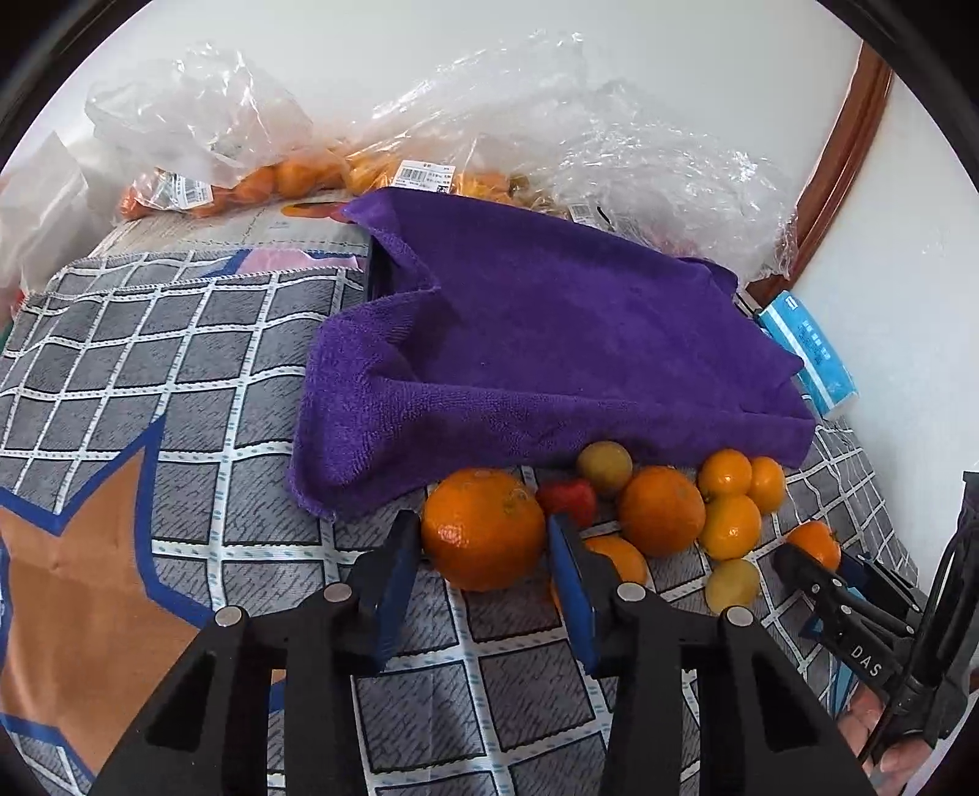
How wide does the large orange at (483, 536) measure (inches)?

1.5

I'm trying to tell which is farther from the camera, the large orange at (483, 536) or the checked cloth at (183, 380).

checked cloth

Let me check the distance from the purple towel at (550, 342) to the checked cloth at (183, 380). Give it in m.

0.197

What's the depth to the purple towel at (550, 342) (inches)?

8.4

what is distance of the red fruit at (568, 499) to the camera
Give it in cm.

13.3

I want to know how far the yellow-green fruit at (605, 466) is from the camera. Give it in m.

0.146

